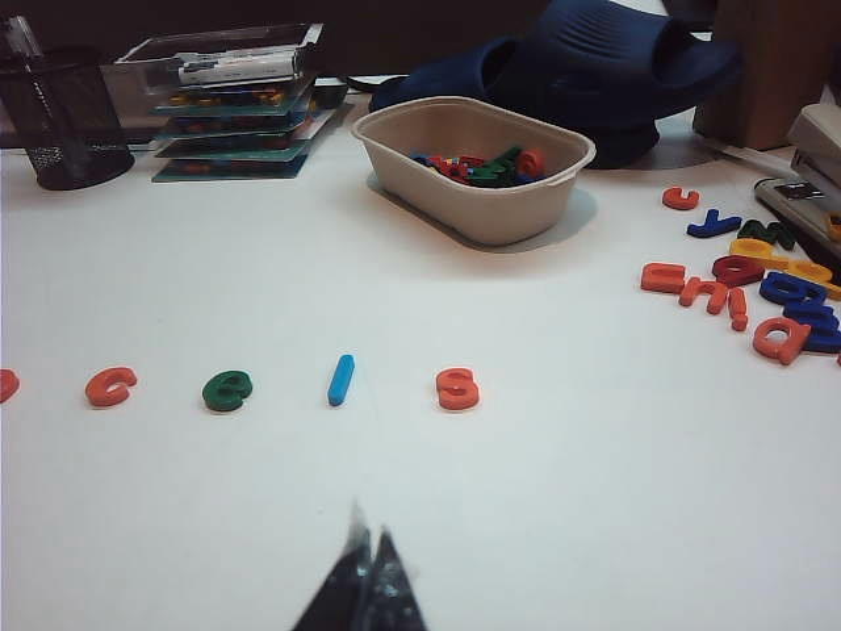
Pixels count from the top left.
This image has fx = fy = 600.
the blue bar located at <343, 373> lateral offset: 3.7 cm left
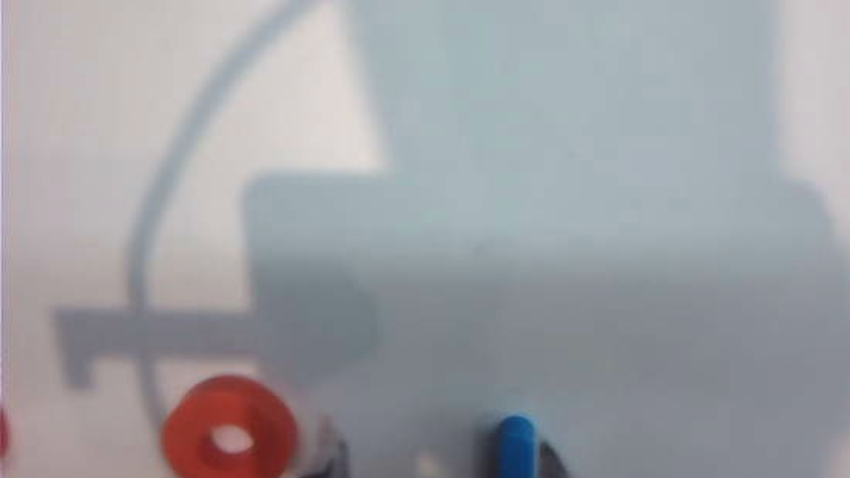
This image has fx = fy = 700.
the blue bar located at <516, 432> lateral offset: 1.1 cm right
